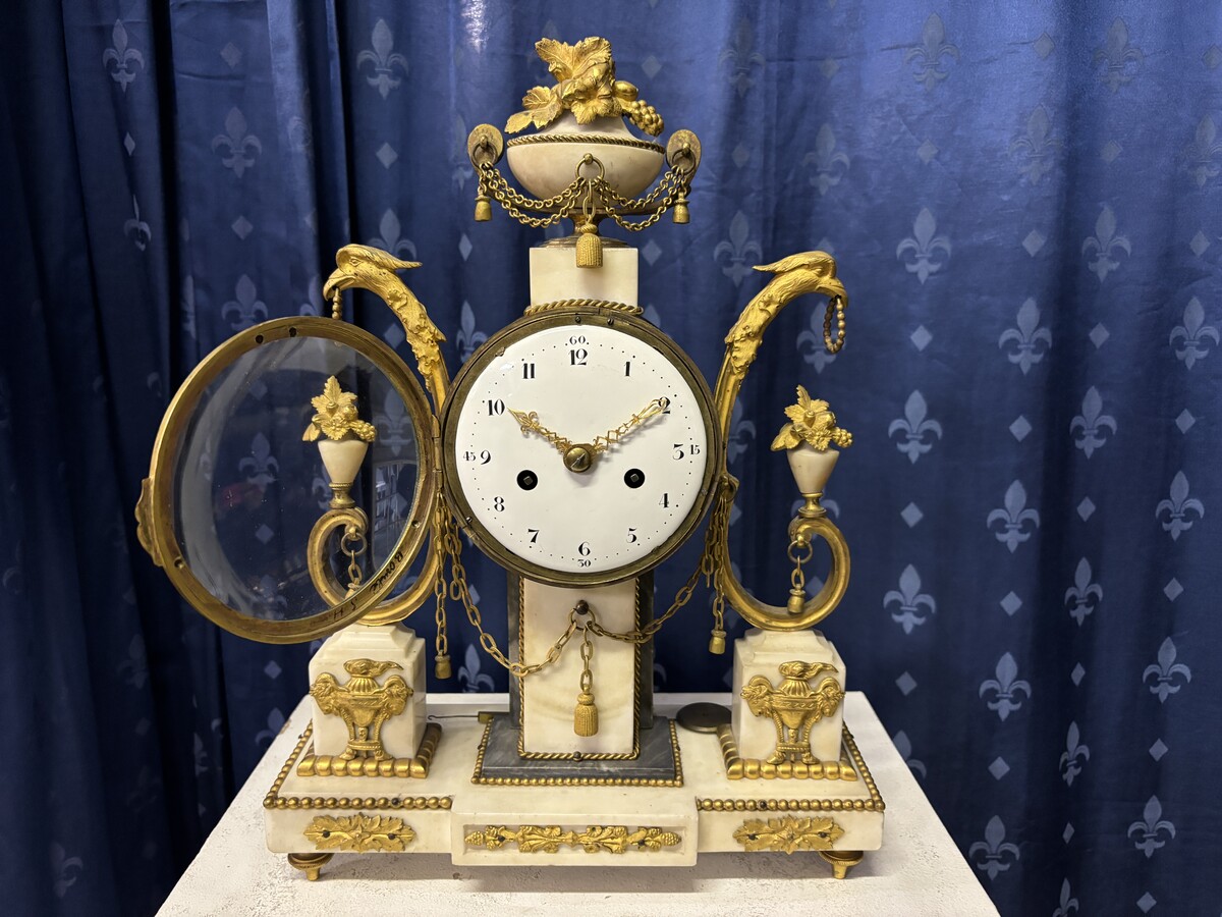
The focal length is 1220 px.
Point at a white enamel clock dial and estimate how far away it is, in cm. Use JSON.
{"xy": [579, 416], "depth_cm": 60.6}
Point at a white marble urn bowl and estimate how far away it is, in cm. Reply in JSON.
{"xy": [567, 152], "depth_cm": 60.6}
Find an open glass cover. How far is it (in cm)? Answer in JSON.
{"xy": [286, 479], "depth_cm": 61.4}
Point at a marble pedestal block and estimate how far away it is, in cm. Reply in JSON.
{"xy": [567, 670], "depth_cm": 65.2}
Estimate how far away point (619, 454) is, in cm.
60.9
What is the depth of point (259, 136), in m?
0.770
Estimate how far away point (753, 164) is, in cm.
77.5
